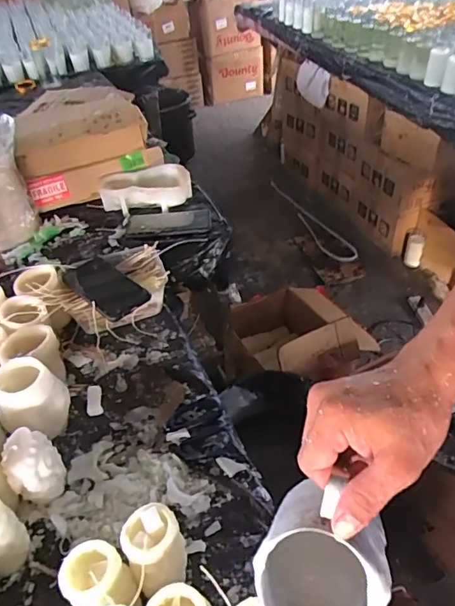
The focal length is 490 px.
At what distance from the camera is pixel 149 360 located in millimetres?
732

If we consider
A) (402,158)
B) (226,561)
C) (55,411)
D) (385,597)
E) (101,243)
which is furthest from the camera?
(402,158)

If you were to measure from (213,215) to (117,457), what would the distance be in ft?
1.59

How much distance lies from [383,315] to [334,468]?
146.7 cm

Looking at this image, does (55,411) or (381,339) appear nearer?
(55,411)

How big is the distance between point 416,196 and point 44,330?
1537mm

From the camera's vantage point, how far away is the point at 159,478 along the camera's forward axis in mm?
594

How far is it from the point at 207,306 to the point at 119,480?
844mm

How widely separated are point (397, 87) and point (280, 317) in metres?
0.83

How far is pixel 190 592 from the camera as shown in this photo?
411mm

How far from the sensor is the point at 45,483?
555 millimetres

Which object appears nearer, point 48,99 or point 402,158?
point 48,99

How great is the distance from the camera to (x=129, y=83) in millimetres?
1737

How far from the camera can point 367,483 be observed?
33.0 cm

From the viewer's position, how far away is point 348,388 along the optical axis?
349 millimetres

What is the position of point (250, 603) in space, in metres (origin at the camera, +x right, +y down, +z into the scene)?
(0.019, 0.244, 0.401)

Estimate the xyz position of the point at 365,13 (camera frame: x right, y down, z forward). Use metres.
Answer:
(0.496, -1.037, 1.752)

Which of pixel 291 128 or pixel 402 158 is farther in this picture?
pixel 291 128

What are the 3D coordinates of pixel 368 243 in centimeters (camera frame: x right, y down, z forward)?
(57.7, -24.4, 201.3)

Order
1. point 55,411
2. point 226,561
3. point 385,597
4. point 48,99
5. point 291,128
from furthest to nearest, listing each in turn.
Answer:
point 291,128 → point 48,99 → point 55,411 → point 226,561 → point 385,597

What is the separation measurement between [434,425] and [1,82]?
166.3 centimetres

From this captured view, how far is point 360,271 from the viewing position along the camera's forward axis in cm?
187.8

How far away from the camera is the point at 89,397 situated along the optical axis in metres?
0.67
